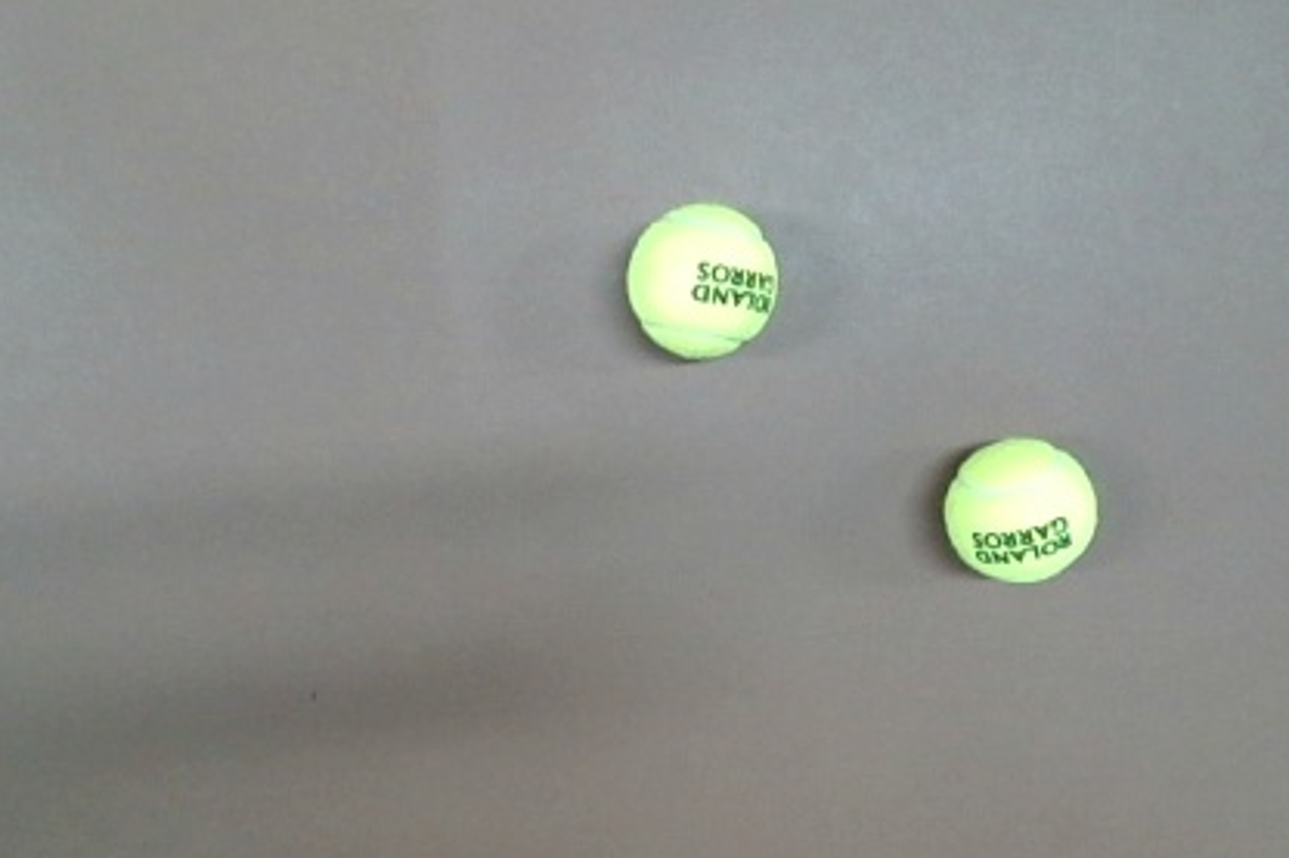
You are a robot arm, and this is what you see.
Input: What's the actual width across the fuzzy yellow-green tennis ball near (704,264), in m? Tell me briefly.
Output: Roughly 0.066 m.
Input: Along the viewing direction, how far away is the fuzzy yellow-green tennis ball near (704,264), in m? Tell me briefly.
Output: 0.515 m.
